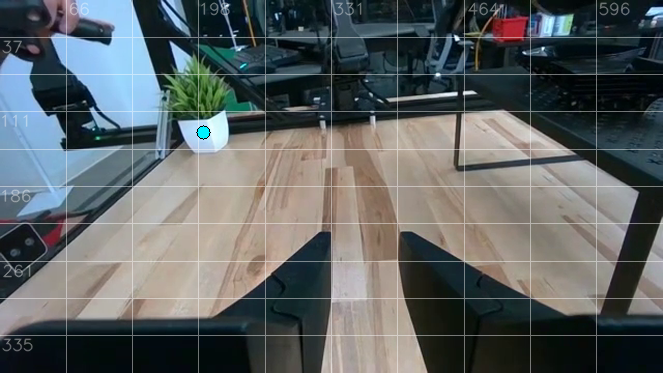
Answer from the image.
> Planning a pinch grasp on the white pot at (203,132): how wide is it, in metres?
0.082 metres
